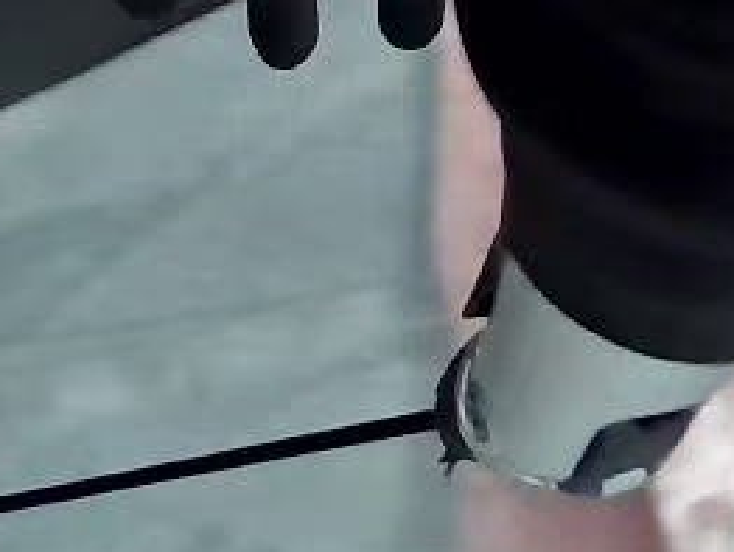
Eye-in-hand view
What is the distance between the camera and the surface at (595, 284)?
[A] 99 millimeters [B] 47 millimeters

A

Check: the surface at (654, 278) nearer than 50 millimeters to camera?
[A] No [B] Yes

A

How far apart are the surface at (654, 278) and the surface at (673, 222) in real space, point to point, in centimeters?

1.3 centimeters

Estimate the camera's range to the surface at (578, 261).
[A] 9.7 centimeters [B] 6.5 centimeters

A

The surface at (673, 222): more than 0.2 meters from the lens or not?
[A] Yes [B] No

B

